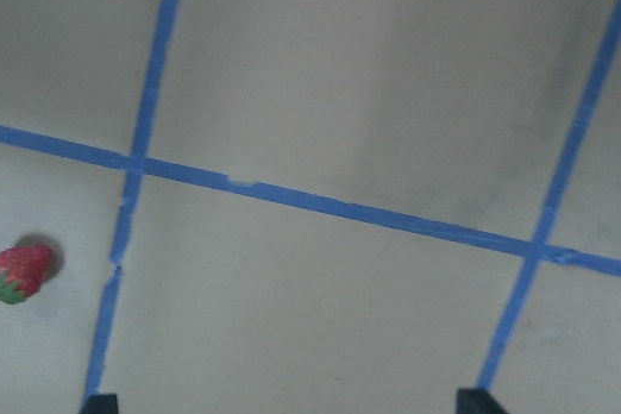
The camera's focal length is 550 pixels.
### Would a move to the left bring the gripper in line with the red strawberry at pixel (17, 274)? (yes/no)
yes

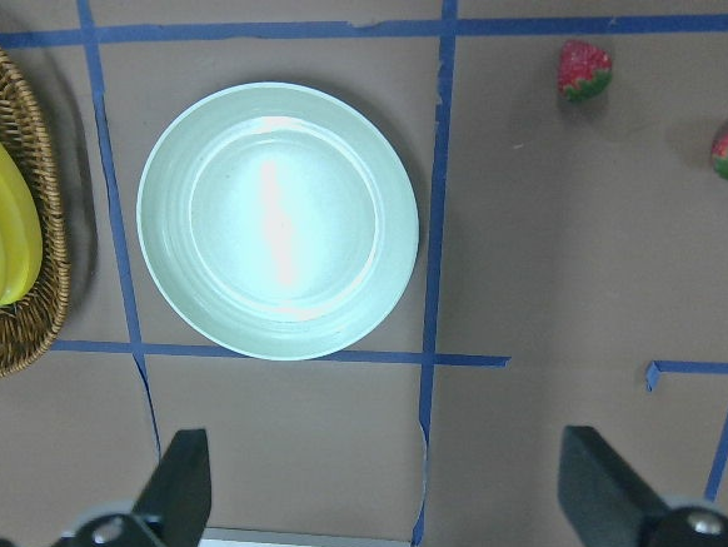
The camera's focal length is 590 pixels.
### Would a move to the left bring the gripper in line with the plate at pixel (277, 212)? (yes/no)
yes

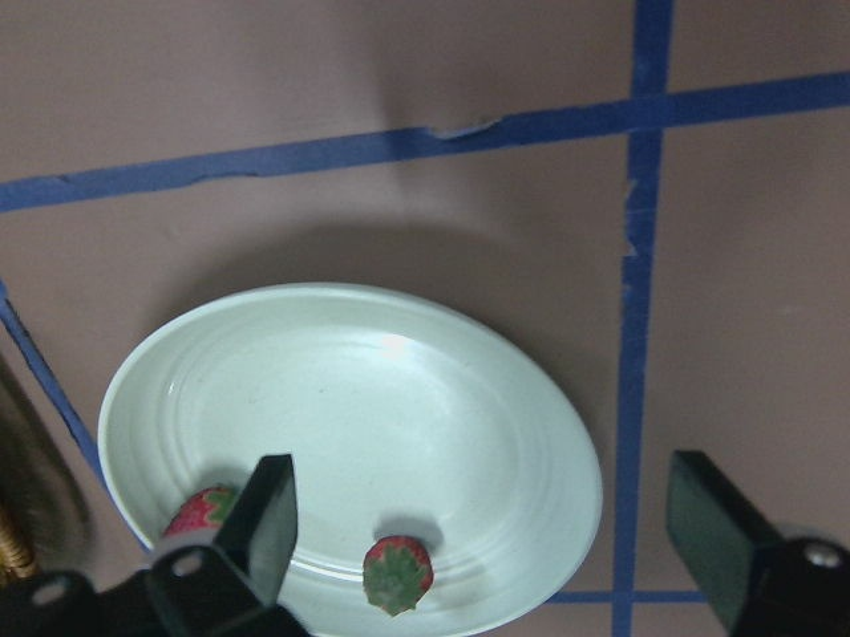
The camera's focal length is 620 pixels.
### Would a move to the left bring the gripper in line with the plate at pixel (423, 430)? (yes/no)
yes

